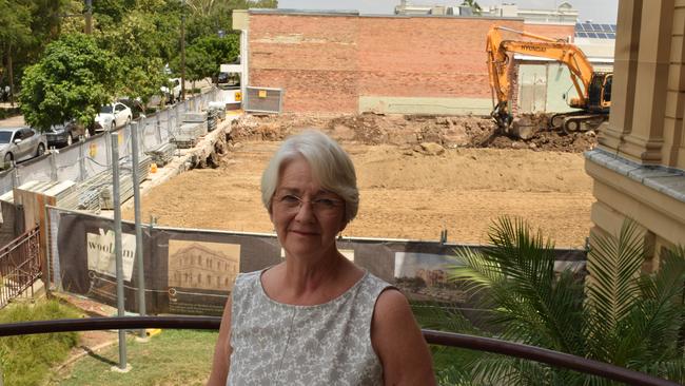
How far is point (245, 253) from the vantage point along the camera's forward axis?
1505 centimetres

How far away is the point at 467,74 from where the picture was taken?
5375cm

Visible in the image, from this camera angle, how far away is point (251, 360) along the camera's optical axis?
2600 millimetres

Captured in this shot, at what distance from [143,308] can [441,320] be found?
27.0 ft

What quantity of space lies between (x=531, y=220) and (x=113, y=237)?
1524 centimetres

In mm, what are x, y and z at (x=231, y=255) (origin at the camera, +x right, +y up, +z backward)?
(-2065, -1164, -15125)

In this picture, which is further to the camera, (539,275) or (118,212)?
(118,212)

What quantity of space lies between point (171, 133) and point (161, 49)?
23.7 meters

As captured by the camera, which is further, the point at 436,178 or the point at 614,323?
the point at 436,178

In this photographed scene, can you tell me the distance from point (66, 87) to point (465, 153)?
702 inches

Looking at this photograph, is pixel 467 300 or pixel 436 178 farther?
pixel 436 178

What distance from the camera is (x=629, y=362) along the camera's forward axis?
639 centimetres

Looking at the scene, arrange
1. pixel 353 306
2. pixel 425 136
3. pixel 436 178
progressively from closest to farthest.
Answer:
pixel 353 306 < pixel 436 178 < pixel 425 136

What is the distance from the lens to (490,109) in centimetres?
5412

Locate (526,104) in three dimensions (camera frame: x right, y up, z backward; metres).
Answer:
(12.42, 5.94, -55.00)

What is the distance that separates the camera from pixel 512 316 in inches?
283

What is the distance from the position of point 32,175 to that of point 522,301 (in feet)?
52.1

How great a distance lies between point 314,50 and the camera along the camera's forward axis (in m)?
53.1

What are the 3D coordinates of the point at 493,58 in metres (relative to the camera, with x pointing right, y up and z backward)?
(7.54, 6.70, -40.59)

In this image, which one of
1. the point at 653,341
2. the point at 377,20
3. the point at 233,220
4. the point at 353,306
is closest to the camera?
the point at 353,306

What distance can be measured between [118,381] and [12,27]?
117 feet

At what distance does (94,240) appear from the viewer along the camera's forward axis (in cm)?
1592

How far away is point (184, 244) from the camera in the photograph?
603 inches
